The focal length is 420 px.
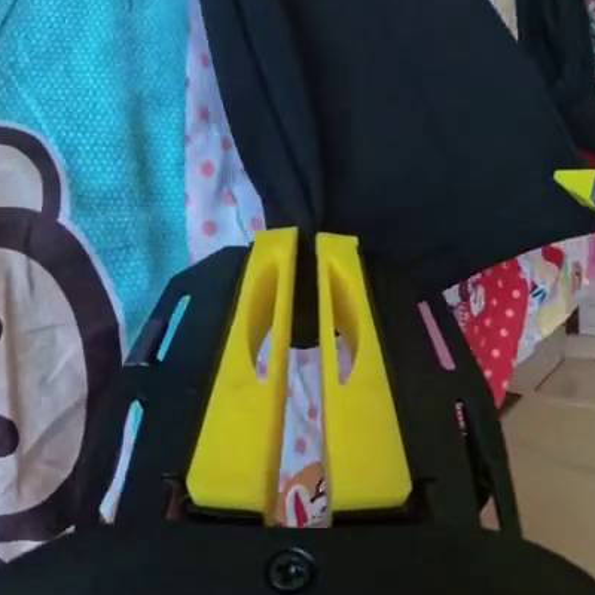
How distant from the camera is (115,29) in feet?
0.771

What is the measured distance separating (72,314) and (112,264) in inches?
1.62

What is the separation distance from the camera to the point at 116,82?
0.243 meters

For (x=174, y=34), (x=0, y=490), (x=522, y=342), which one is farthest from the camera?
(x=522, y=342)

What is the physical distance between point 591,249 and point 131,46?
1192mm

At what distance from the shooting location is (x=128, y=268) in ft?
0.859

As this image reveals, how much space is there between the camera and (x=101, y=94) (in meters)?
0.238

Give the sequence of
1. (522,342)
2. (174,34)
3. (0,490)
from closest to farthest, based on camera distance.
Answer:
(0,490) → (174,34) → (522,342)

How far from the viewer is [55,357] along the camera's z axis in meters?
0.225

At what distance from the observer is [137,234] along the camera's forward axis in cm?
26.4

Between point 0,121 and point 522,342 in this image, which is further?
point 522,342

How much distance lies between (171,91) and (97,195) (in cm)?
9.6

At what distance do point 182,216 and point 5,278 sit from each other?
0.128m

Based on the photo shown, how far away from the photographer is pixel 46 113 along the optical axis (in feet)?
0.716

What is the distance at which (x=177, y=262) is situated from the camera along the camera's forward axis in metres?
0.288

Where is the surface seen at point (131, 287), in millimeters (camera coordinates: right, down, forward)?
(-109, -5, 264)

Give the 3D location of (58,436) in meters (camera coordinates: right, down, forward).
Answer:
(-0.139, 0.084, 0.217)

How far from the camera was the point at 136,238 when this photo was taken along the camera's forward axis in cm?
26.4

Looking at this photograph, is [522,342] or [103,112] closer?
[103,112]

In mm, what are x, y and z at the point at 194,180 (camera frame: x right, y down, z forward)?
(-76, -83, 290)

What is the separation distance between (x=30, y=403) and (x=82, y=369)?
0.038m

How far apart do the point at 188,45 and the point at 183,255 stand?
0.159 m
